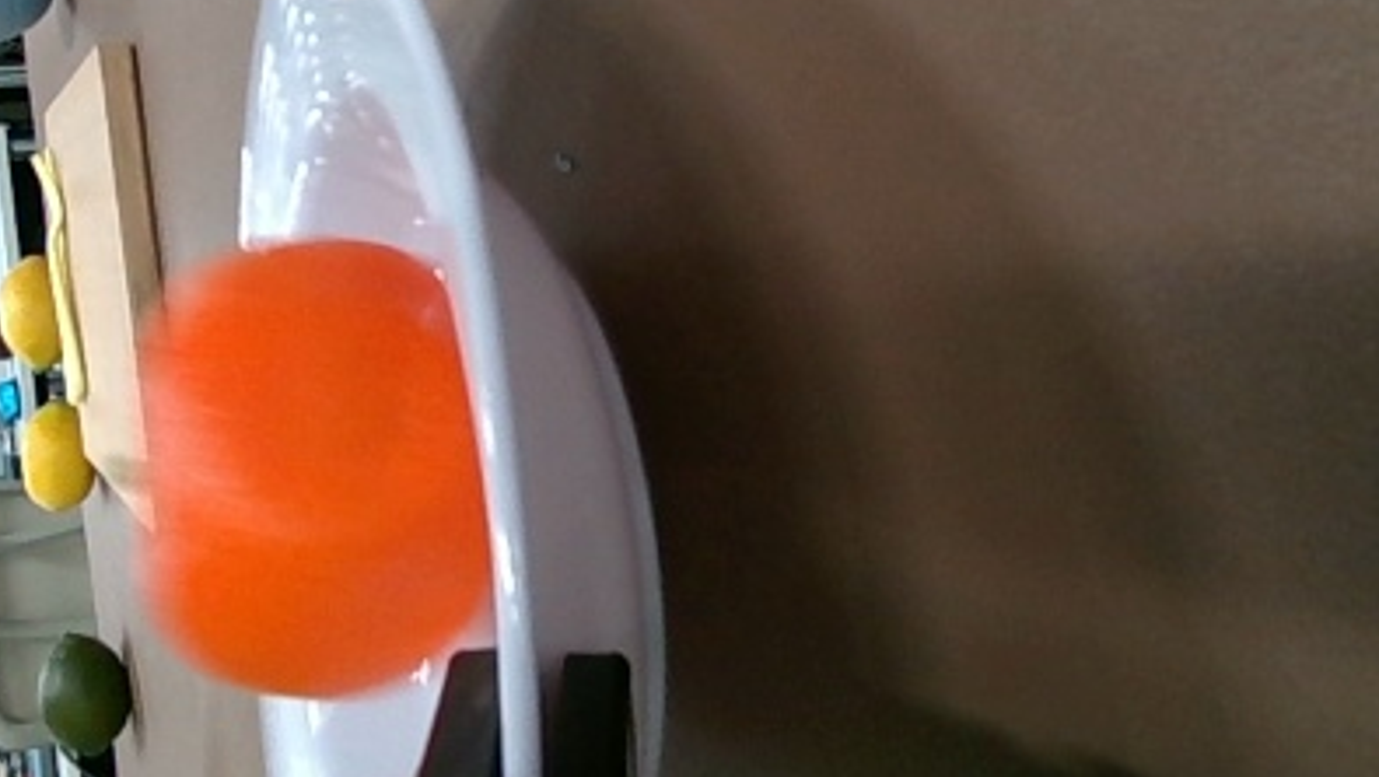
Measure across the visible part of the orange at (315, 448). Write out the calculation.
Actual size ≈ 6.7 cm
Endpoints: (315, 243), (315, 694)
Apparent size = 694 - 243 = 451 px
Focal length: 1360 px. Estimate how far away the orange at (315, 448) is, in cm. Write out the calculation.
Distance = focal length × actual size / apparent size = 1360 × 6.7 / 451 = 20.2 cm
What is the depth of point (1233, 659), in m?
0.124
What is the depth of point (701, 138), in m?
0.196
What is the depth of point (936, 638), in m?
0.161
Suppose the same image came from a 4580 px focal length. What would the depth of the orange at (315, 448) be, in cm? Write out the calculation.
Distance = focal length × actual size / apparent size = 4580 × 6.7 / 451 = 68.0 cm
